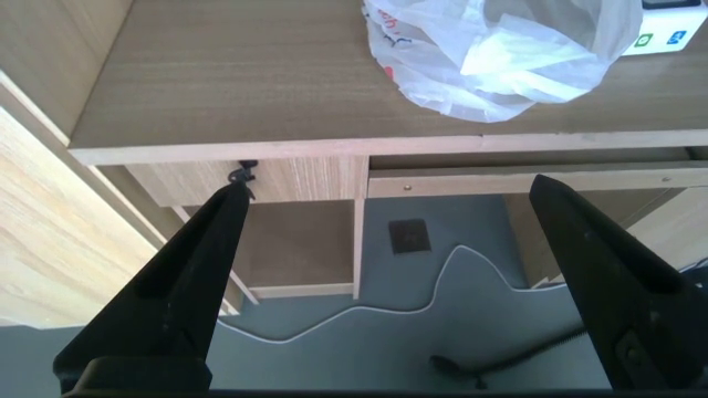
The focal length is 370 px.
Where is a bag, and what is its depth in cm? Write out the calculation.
Position in the image: (480, 59)
Opposite edges: (377, 61), (613, 61)
Size in pixels = 613 - 377 = 236 px
True size ≈ 23.3 cm
Depth = focal length · true size / size in pixels = 370 · 23.3 / 236 = 36.5 cm
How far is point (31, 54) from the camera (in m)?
0.33
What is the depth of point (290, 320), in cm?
96.4
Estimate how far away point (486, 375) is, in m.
0.91
